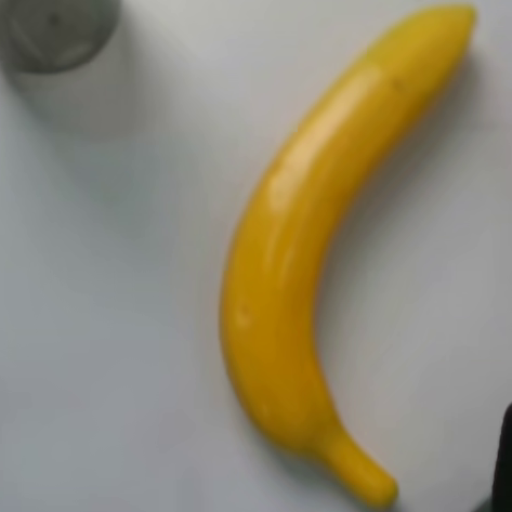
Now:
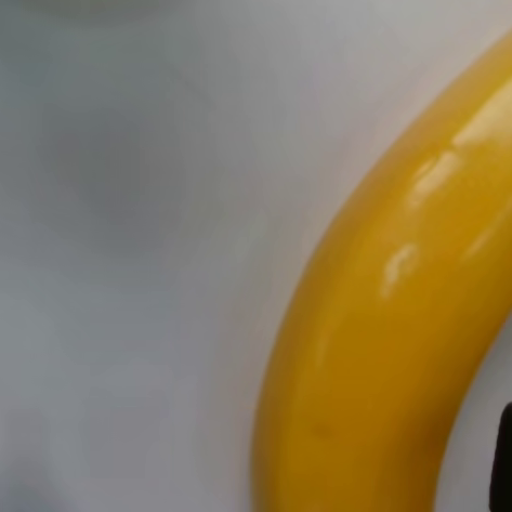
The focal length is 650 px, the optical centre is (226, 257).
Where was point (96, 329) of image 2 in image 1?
[133, 297]
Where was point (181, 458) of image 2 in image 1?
[189, 362]
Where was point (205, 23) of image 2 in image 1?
[169, 132]
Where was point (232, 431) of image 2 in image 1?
[214, 343]
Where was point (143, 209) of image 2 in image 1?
[150, 230]
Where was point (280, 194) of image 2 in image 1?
[221, 211]
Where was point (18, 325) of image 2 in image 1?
[92, 301]
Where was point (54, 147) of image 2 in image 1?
[100, 206]
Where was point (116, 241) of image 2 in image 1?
[138, 249]
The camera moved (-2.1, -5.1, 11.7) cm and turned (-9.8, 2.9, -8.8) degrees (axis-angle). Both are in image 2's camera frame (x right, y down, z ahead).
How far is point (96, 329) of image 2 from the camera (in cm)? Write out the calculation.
Match in image 1: (133, 297)
Lens distortion: small
With the camera's turn undone = (133, 297) rotated by (9.8, -2.9, 8.8) degrees = (102, 168)
Disparity in y = 168 - 329 = -161 px
Pixels from centre = 168 - 257 = -89 px
Depth = (focal length * move down - pixels from centre * move ahead) / disparity = (650 * (-5.1) - (-89) * 11.7) / (-161) = (-3315 - (-1041.3)) / (-161) = -2273.7 / (-161) = 14.1 cm
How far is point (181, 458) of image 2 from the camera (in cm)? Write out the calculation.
Match in image 1: (189, 362)
Lens distortion: small
With the camera's turn undone = (189, 362) rotated by (9.8, -2.9, 8.8) degrees = (150, 241)
Disparity in y = 241 - 458 = -217 px
Pixels from centre = 241 - 257 = -16 px
Depth = (focal length * move down - pixels from centre * move ahead) / disparity = (650 * (-5.1) - (-16) * 11.7) / (-217) = (-3315 - (-187.2)) / (-217) = -3127.8 / (-217) = 14.4 cm
